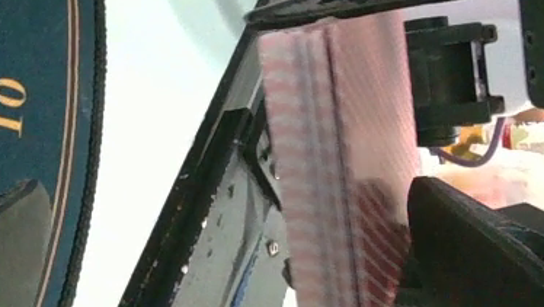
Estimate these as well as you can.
When the point at (188, 125) and the point at (272, 218) are compared by camera distance, the farther is the point at (272, 218).
When the point at (13, 54) and the point at (233, 83) are compared by camera distance, the farther is the point at (233, 83).
When the point at (227, 133) and the point at (147, 284) are compared by camera distance, the farther is the point at (227, 133).
As the crow flies, the point at (233, 83) to the point at (188, 125) is 6.9cm.
Looking through the camera, the point at (432, 29) is about 42.6cm away.
As the crow flies, the point at (227, 133) to the point at (432, 29) is 15.5cm.
